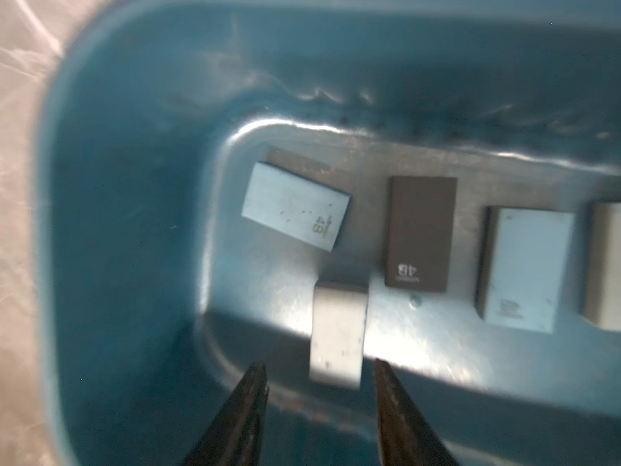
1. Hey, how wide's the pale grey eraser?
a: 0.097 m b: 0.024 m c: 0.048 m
b: 0.024 m
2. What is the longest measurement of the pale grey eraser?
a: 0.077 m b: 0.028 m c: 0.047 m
c: 0.047 m
